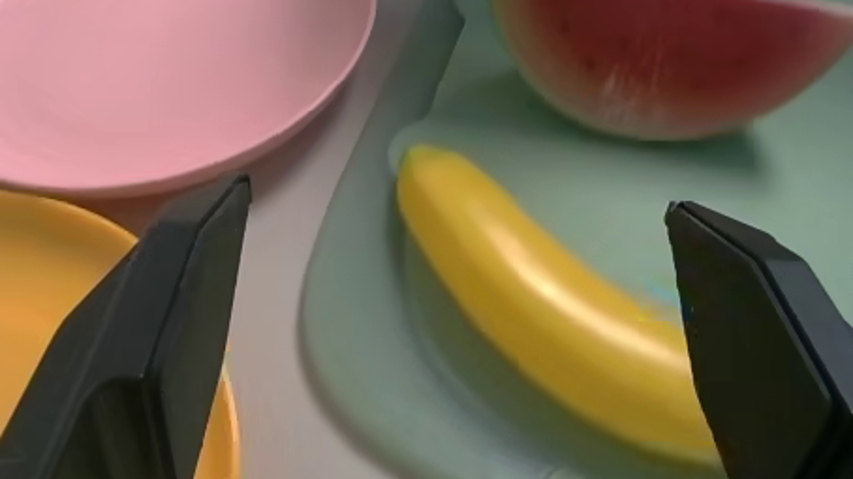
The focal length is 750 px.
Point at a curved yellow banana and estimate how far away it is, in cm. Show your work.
Position in the image: (579, 339)
Opposite edges: (516, 366), (592, 270)
Apparent size = √((592 - 516)² + (366 - 270)²) = 122 px
Actual size ≈ 3.7 cm
Distance = focal length · actual size / apparent size = 750 · 3.7 / 122 = 22.7 cm
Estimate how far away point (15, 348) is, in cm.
23.3
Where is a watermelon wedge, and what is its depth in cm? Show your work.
Position in the image: (647, 53)
Opposite edges: (500, 25), (808, 85)
Apparent size = √((808 - 500)² + (85 - 25)²) = 314 px
Actual size ≈ 11.1 cm
Distance = focal length · actual size / apparent size = 750 · 11.1 / 314 = 26.5 cm
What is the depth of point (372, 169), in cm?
28.5
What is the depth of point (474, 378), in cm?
23.0
